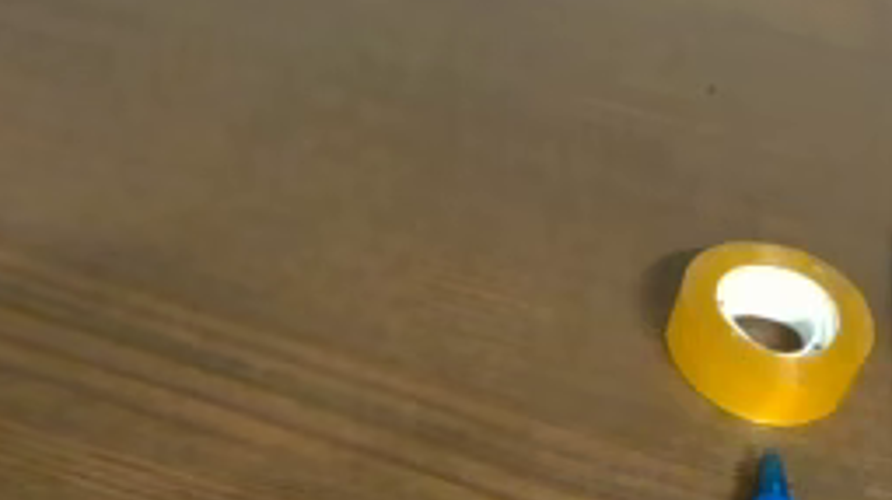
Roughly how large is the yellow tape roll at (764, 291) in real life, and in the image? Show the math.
Physical span ≈ 5.3 cm
Opposite edges: (675, 302), (861, 364)
Span in pixels = √((861 - 675)² + (364 - 302)²) = 196 px
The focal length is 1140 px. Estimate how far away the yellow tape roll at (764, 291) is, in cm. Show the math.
Distance = focal length × physical span / span in pixels = 1140 × 5.3 / 196 = 30.8 cm
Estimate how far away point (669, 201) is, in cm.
37.9
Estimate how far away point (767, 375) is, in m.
0.305
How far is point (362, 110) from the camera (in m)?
0.388
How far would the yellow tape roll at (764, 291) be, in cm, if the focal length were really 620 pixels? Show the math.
Distance = focal length × physical span / span in pixels = 620 × 5.3 / 196 = 16.8 cm
